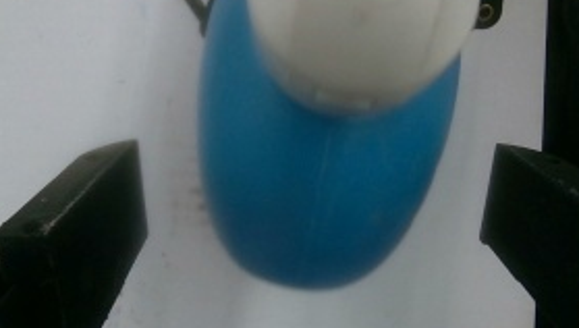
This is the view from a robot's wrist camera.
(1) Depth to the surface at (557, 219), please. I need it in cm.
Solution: roughly 8.2 cm
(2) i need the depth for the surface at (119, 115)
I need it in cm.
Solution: roughly 33.4 cm
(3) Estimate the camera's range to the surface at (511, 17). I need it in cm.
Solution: roughly 34.2 cm
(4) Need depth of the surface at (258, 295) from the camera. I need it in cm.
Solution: roughly 32.3 cm
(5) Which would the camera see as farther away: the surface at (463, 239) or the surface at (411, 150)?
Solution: the surface at (463, 239)
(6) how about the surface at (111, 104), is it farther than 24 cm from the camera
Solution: yes
